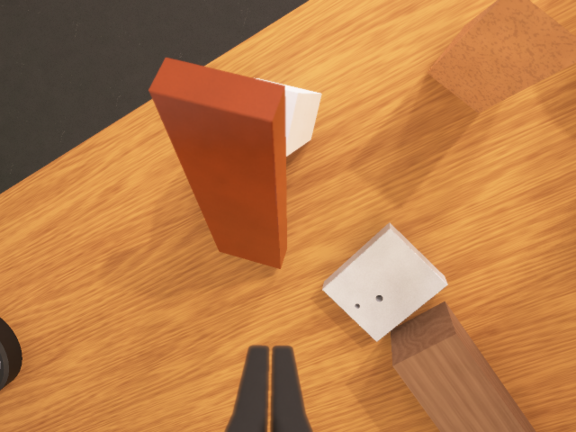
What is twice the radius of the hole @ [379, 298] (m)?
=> 0.006 meters
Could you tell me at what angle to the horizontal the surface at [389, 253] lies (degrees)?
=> 0°
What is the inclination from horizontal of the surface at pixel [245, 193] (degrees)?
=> 50°
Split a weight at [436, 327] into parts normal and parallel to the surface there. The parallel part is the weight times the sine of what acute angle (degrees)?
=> 90°
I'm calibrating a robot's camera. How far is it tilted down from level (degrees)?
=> 72°
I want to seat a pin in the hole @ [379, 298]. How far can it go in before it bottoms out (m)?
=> 0.009 meters
